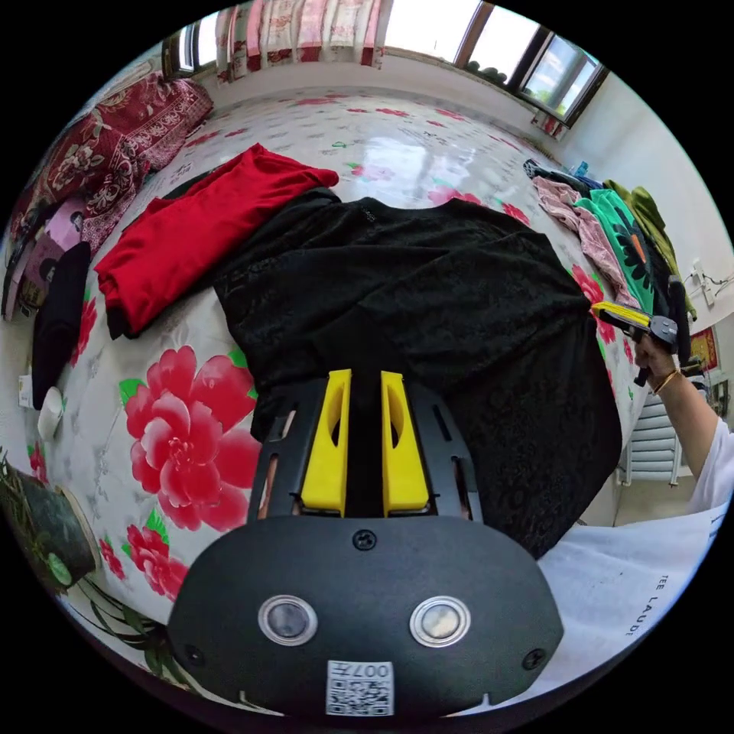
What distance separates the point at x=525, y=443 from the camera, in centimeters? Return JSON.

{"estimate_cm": 22.0}

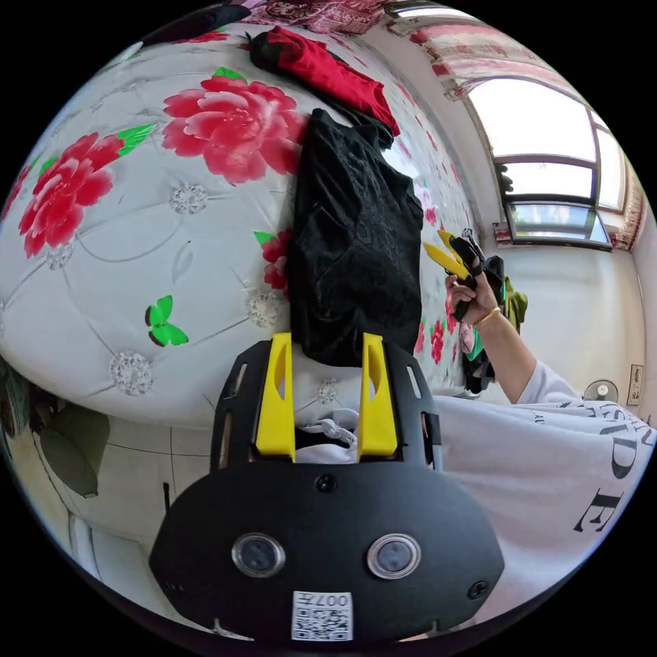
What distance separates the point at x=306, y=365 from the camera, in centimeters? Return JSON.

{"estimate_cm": 21.2}

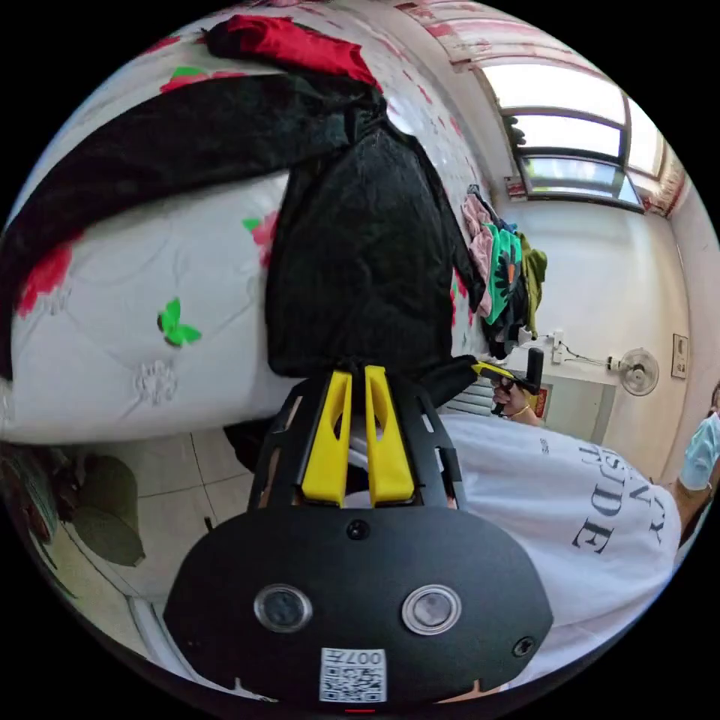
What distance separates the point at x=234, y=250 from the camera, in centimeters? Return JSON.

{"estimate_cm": 15.8}

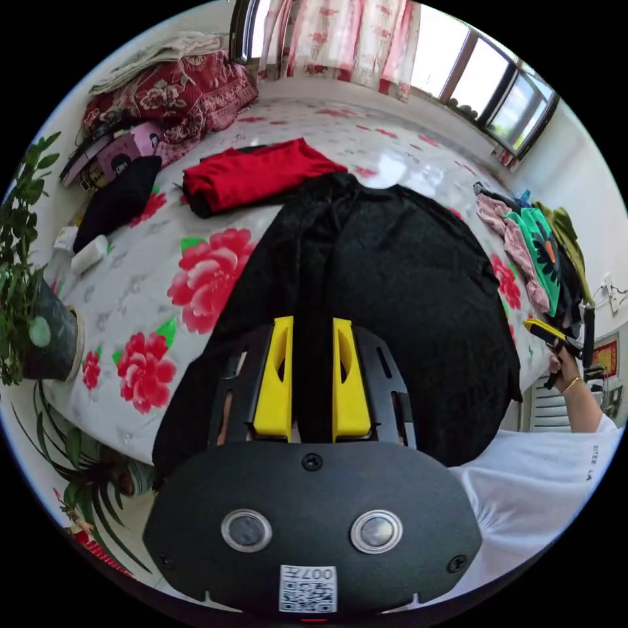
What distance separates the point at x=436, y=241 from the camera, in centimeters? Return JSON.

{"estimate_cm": 37.4}

